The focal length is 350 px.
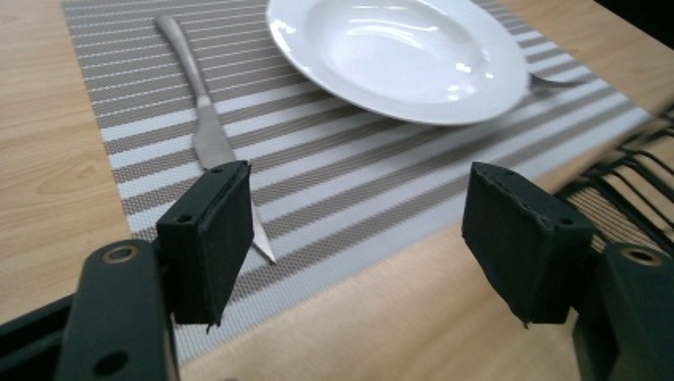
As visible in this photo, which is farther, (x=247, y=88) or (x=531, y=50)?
(x=531, y=50)

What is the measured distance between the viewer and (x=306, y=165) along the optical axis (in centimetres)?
22.3

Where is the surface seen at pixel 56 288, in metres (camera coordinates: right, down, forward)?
(-0.129, 0.045, 0.158)

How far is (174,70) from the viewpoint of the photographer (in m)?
0.253

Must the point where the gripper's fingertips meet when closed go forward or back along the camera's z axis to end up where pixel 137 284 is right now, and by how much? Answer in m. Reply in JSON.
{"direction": "back", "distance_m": 0.046}

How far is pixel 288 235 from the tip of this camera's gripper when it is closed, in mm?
95

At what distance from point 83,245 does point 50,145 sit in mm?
74

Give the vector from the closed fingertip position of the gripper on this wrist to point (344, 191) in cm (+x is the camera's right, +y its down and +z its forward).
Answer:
(0.0, 0.5, 10.9)

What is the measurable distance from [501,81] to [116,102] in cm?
27.6

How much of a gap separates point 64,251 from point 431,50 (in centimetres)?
30.7

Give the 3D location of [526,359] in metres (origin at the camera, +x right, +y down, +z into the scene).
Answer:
(0.098, 0.087, 0.176)

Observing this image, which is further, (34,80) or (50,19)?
(50,19)

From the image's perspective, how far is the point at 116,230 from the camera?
177mm

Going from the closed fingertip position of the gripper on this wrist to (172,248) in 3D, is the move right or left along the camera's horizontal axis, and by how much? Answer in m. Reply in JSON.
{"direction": "left", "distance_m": 0.039}

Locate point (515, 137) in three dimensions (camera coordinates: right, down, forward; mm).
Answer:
(144, -43, 277)

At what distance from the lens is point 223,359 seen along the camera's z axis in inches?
6.01

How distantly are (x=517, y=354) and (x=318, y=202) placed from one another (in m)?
0.134

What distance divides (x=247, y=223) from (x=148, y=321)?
0.048 m

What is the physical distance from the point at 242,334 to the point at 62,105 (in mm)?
187

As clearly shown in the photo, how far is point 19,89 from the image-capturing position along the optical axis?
219 millimetres

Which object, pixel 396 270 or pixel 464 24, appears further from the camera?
pixel 464 24

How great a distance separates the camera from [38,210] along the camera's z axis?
177 mm

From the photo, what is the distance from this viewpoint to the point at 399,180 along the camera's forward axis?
0.229 metres

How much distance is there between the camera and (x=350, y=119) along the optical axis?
0.255 meters

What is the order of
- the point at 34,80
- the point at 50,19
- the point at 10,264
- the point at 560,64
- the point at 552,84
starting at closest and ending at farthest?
the point at 10,264 < the point at 34,80 < the point at 50,19 < the point at 552,84 < the point at 560,64

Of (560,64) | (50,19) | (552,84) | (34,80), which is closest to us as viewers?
(34,80)

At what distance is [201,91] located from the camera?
0.789ft
